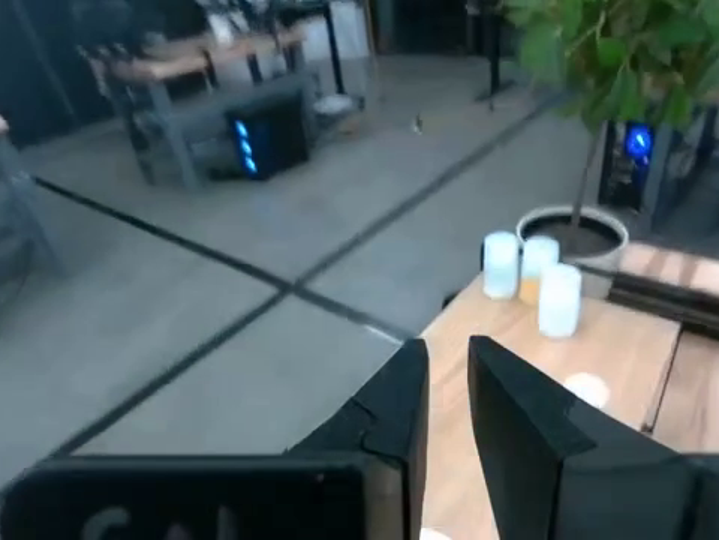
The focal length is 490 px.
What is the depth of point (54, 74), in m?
3.334
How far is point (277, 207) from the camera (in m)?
2.812
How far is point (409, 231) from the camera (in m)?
2.429
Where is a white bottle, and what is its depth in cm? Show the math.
Pixel: (501, 245)
Edges: (501, 231), (501, 299)
Span in pixels = 299 − 231 = 68 px
Real span ≈ 6.6 cm
Distance = focal length × real span ÷ span in pixels = 490 × 6.6 ÷ 68 = 47.6 cm
